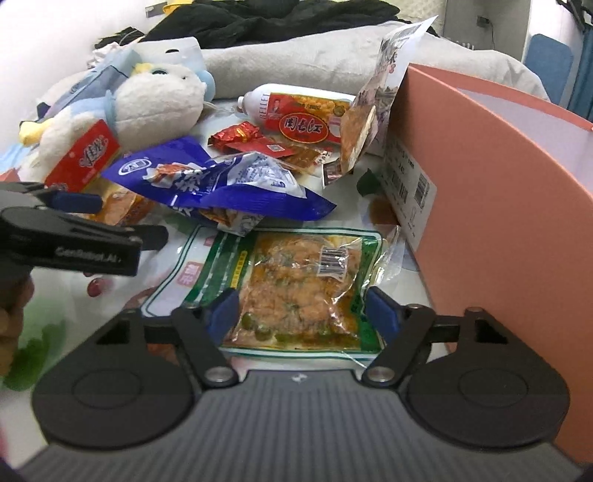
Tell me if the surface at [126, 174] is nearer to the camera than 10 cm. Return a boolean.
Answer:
False
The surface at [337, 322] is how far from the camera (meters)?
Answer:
0.15 m.
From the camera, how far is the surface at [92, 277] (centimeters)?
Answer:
17 cm.
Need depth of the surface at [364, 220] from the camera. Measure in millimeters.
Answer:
223 mm.
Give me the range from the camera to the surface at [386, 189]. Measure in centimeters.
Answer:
23 cm.
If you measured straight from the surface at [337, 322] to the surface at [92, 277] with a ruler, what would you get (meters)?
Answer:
0.19 m.
